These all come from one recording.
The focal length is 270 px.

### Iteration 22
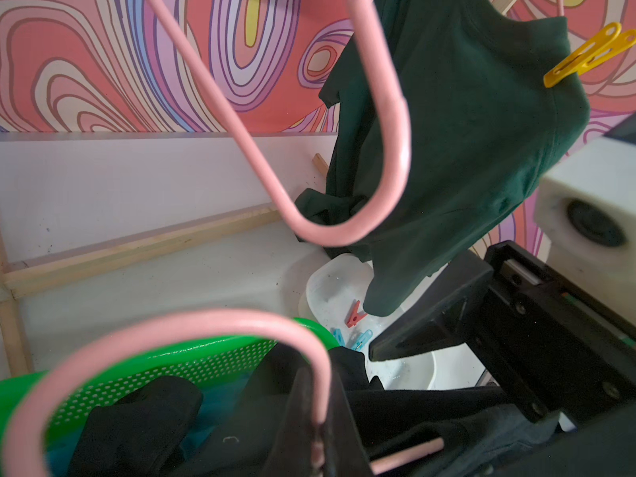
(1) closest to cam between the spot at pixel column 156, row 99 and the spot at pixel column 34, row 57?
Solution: The spot at pixel column 34, row 57 is nearer the lens.
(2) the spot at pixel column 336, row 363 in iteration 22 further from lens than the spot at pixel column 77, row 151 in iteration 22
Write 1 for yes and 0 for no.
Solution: 0
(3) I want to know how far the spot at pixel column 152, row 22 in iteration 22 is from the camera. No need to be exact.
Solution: Roughly 42 cm.

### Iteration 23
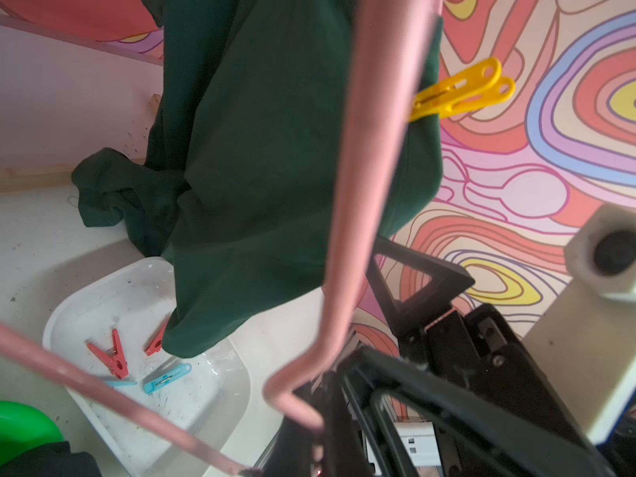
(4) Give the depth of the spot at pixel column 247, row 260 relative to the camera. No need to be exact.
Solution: Depth: 22 cm.
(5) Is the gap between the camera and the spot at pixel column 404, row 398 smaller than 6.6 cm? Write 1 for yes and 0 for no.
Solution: 0

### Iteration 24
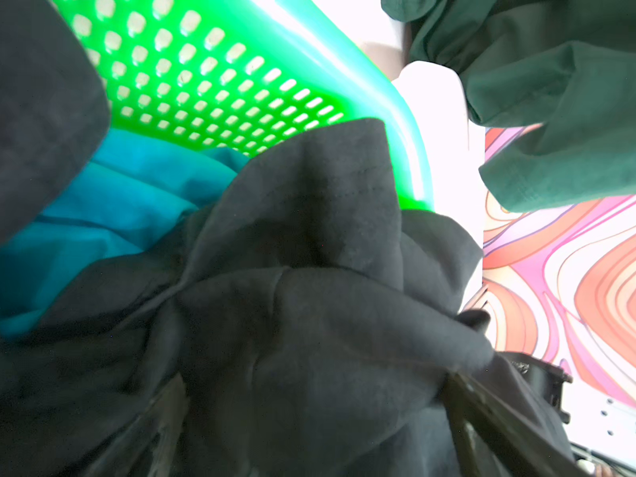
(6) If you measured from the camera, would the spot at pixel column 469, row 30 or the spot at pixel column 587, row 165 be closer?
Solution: Going with the spot at pixel column 587, row 165.
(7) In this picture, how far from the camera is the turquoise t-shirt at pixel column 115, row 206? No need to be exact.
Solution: Estimated at 9 cm.
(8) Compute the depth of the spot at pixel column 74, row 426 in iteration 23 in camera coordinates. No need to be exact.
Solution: 29 cm.
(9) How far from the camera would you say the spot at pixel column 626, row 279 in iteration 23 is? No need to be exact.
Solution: 11 cm from the camera.
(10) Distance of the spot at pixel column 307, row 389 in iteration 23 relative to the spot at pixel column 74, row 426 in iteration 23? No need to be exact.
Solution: Straight line: 37 cm.
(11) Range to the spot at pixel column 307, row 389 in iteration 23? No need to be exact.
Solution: About 8 cm from the camera.
